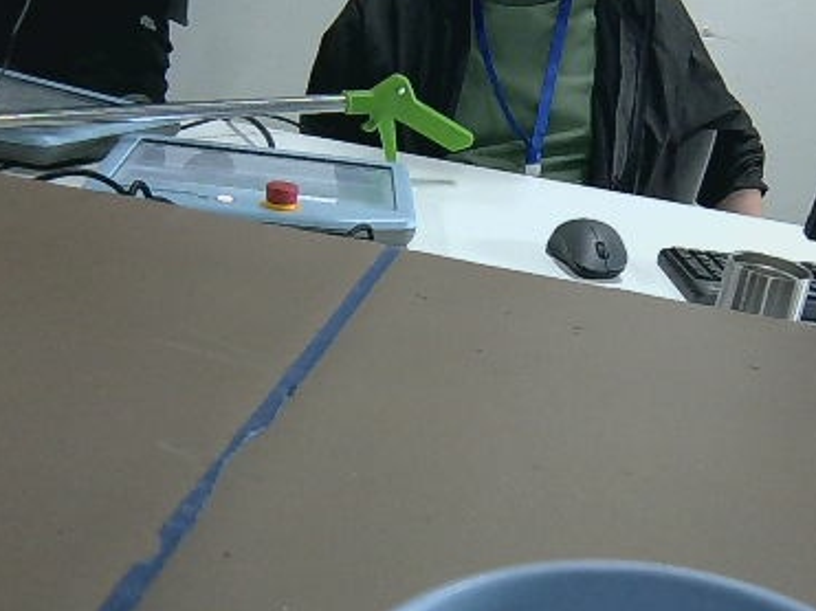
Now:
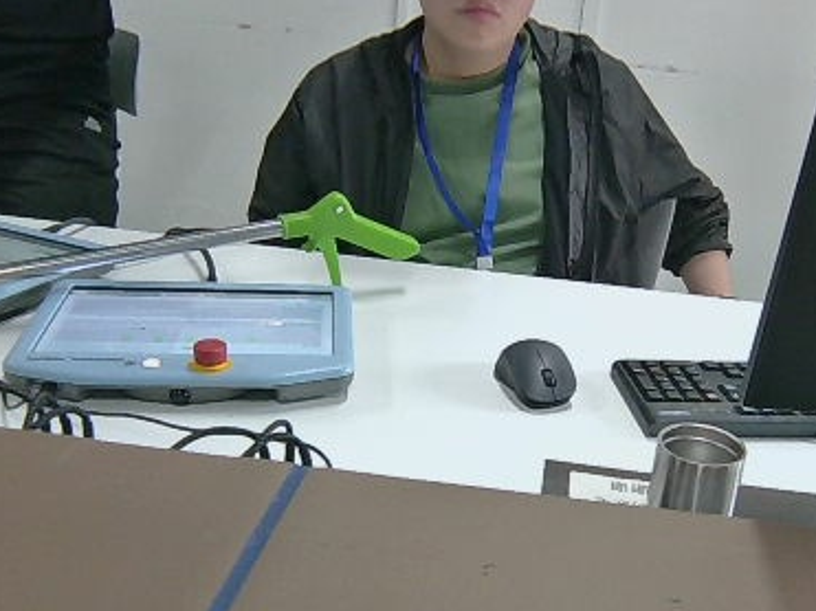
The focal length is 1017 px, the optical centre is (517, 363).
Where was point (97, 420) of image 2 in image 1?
hidden
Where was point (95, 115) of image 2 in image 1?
[151, 15]
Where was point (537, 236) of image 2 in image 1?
[584, 150]
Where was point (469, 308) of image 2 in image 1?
[519, 201]
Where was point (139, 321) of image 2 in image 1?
[208, 170]
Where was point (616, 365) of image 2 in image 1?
[664, 252]
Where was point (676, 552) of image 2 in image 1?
[750, 338]
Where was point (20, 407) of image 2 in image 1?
hidden
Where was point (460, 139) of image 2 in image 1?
[515, 48]
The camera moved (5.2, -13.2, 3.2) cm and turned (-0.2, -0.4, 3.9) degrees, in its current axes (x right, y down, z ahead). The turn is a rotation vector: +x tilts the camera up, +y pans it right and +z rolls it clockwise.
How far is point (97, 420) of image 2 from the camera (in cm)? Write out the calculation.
Match in image 1: hidden, so can't triangulate
Depth by eye ≈ 83.8 cm
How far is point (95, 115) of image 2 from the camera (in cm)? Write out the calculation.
Match in image 1: (151, 15)
Lens distortion: small
Corrected for the turn = (151, 15) rotated by (0.2, 0.4, -3.9) degrees = (136, 37)
Disparity in y = 37 − 115 = -78 px
Pixels from centre = 37 − 363 = -326 px
Depth = (focal length × move down − pixels from centre × move ahead) ÷ disparity = (1017 × (-13.2) − (-326) × 3.2) ÷ (-78) = (-13424.4 − (-1043.2)) ÷ (-78) = -12381.2 ÷ (-78) = 158.7 cm
